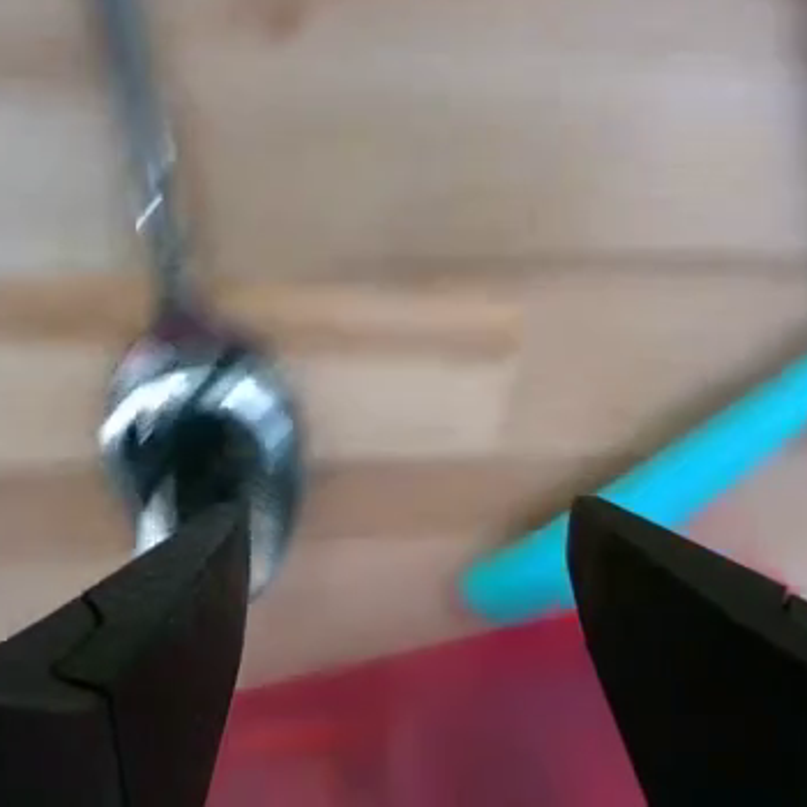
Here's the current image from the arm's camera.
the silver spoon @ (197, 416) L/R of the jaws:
left
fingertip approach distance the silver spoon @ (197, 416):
4.2 cm
